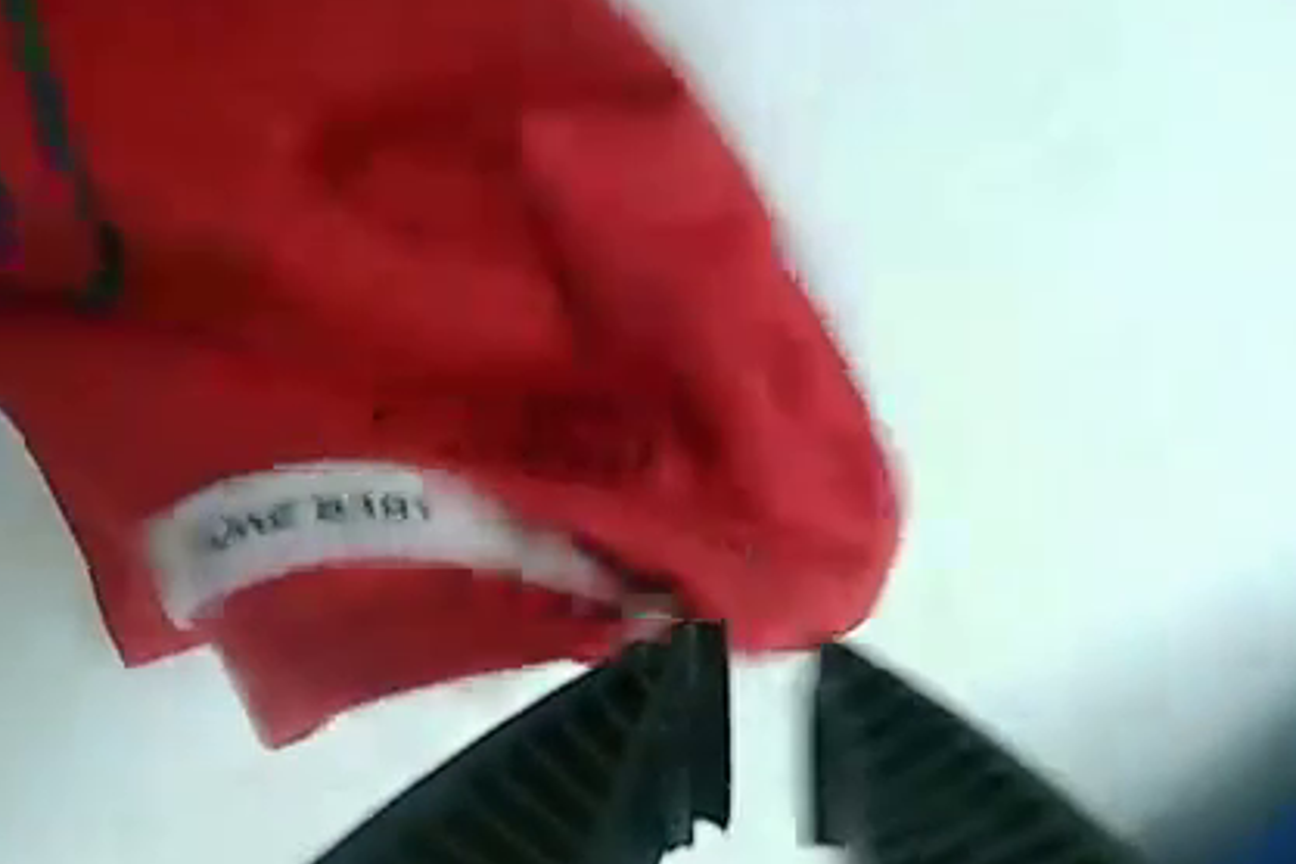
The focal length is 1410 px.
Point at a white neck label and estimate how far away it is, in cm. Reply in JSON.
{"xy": [306, 526], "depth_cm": 21.9}
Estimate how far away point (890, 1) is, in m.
0.229
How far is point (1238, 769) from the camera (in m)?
0.258
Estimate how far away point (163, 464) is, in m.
0.217
